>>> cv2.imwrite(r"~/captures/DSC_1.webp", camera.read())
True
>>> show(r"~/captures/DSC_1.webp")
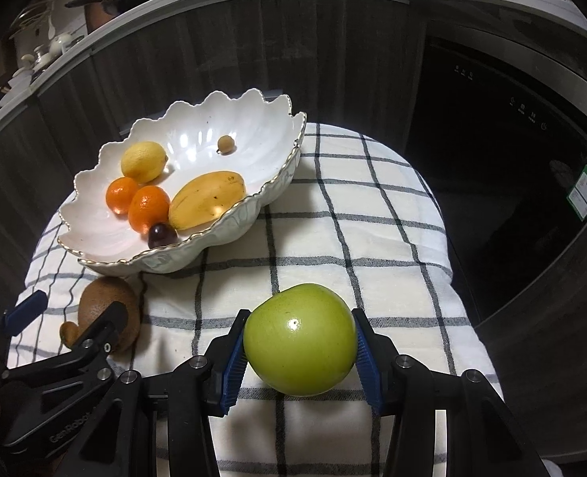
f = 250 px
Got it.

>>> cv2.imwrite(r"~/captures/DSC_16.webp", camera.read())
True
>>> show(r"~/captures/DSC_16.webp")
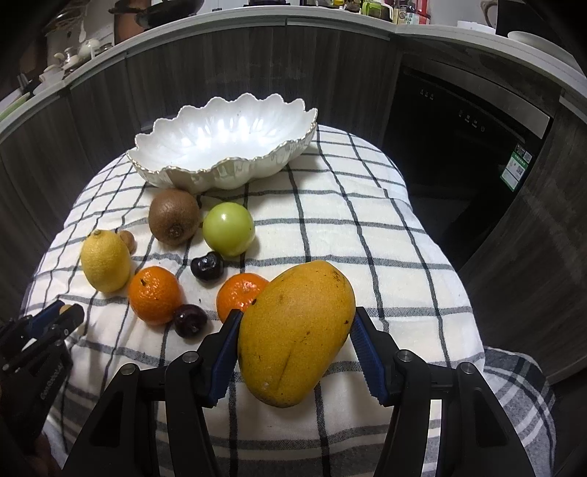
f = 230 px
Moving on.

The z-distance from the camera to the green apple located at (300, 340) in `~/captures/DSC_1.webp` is 8.0 centimetres.
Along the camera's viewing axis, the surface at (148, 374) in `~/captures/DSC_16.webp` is 6.2 centimetres out.
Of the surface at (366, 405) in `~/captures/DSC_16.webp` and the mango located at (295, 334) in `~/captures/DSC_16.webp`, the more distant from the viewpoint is the surface at (366, 405) in `~/captures/DSC_16.webp`.
